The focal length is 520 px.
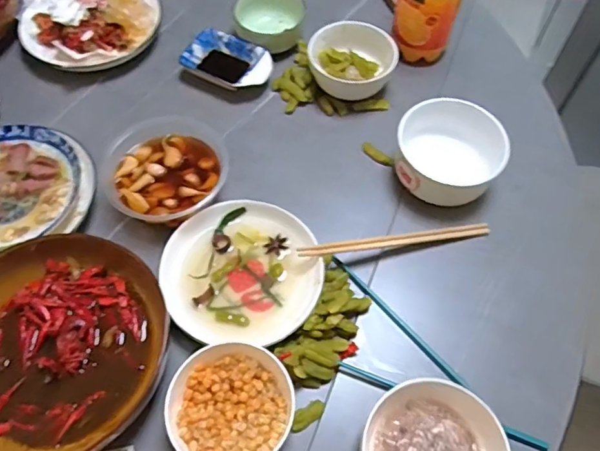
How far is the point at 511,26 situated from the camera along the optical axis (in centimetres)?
219.1

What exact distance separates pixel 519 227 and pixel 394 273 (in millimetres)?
165

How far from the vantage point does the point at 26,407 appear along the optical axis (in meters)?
0.51

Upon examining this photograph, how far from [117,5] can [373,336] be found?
58.7cm

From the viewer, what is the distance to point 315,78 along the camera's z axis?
730 mm

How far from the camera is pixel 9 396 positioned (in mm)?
511

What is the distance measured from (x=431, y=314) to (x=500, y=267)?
0.343ft

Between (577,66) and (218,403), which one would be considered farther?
(577,66)

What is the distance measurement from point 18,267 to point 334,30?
52.0cm

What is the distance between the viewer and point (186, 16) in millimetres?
846

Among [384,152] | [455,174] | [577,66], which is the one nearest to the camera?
[455,174]

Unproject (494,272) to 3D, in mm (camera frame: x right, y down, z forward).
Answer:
(232, 56, 615)

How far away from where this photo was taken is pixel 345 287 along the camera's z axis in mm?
580

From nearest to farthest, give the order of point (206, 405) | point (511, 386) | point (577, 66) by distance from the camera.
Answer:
1. point (206, 405)
2. point (511, 386)
3. point (577, 66)

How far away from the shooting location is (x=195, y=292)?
57.9 cm

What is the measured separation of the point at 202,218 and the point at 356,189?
203mm

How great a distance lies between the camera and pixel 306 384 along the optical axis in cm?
55.1

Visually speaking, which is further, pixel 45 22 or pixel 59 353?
pixel 45 22

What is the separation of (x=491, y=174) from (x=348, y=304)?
231 mm

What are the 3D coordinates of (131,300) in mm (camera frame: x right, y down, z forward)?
(-182, 81, 558)

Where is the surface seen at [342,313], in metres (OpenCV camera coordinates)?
(0.046, 0.093, 0.550)

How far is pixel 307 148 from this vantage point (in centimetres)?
70.8

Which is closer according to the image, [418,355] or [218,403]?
[218,403]
